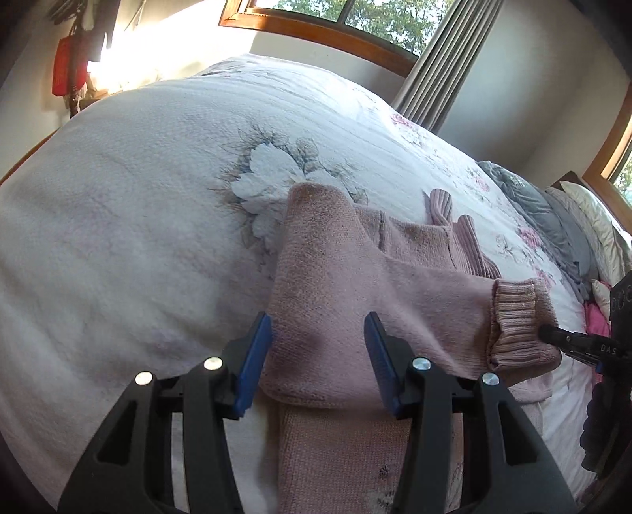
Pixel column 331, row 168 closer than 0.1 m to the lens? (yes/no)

no

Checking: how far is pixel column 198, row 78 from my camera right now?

0.32 m

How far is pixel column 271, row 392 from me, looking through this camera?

0.11 m

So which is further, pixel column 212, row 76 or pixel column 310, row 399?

pixel column 212, row 76

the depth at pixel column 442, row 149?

0.78 m

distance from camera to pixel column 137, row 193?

0.15 m

